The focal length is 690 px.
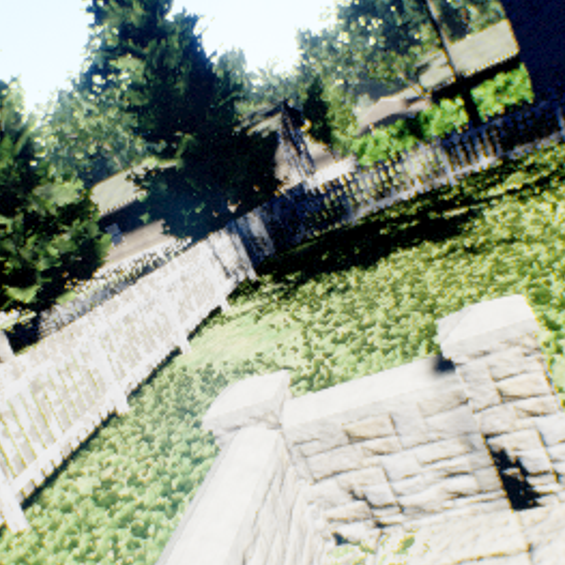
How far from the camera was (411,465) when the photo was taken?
376cm

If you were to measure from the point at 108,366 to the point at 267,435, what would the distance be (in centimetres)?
542

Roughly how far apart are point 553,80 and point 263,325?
80.9 ft

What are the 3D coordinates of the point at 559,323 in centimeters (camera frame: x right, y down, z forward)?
(225, 35, 605)

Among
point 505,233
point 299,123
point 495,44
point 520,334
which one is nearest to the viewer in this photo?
point 520,334

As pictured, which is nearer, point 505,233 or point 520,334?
point 520,334

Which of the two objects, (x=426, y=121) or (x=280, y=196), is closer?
(x=280, y=196)

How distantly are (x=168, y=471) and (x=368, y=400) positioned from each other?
3.19 m

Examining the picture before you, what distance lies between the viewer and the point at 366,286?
1045 centimetres

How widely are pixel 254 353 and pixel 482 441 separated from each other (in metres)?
5.94

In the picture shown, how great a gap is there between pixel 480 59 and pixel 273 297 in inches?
1518

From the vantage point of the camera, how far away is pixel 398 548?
12.0 feet

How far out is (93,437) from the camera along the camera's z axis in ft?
27.3

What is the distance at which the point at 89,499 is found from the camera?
241 inches

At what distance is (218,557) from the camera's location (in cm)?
267

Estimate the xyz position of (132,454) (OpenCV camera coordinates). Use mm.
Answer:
(-1612, 1818, 7045)

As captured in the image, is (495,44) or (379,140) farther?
(495,44)

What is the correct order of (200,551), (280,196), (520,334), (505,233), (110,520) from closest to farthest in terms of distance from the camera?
(200,551) < (520,334) < (110,520) < (505,233) < (280,196)

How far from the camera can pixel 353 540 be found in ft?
12.9

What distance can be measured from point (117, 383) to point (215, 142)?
14.5 meters

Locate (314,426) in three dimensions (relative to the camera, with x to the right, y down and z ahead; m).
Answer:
(0.15, 0.79, 3.78)

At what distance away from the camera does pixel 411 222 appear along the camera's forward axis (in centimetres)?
1491

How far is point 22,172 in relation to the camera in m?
25.0
